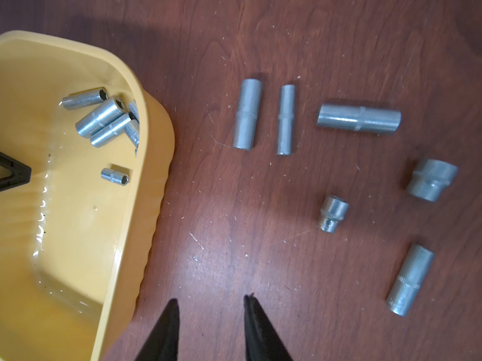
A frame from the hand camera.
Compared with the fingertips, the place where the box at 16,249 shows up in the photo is higher.
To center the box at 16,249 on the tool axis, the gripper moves 21 cm left and 6 cm down.
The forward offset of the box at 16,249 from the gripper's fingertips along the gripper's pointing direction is 11 cm.
